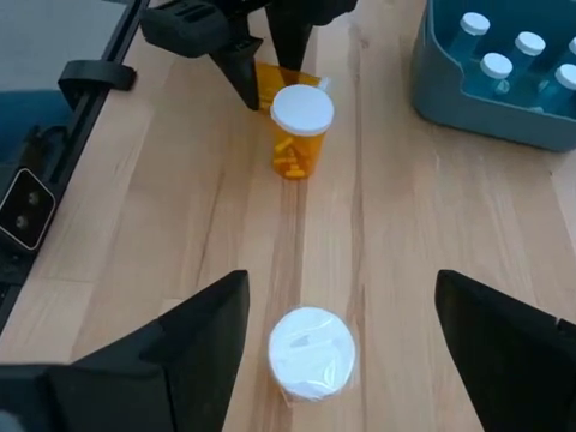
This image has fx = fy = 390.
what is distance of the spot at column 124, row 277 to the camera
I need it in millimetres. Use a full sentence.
The estimated depth of the spot at column 124, row 277 from the camera is 272 millimetres.
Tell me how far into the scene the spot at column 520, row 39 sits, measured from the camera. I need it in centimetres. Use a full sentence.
The distance between the lens and the spot at column 520, row 39 is 35.4 centimetres.
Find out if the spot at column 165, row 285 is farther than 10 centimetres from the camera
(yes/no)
Yes.
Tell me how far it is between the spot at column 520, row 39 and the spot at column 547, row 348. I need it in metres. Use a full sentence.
The distance separating the spot at column 520, row 39 and the spot at column 547, row 348 is roughly 0.390 metres.
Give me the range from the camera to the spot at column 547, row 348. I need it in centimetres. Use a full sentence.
From where the picture was taken, the spot at column 547, row 348 is about 6.2 centimetres away.
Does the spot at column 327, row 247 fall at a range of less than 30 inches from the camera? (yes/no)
Yes.
